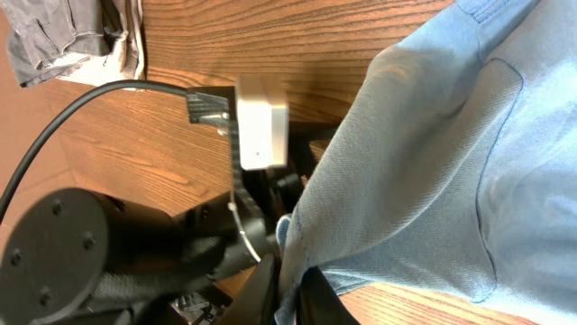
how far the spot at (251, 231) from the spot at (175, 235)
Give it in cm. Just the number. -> 4.6
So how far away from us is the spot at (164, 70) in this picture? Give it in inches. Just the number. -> 15.1
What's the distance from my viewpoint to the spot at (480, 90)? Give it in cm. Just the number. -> 18.3
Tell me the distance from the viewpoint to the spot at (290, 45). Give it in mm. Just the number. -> 271
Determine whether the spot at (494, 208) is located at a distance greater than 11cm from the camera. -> Yep
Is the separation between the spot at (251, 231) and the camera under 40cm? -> Yep
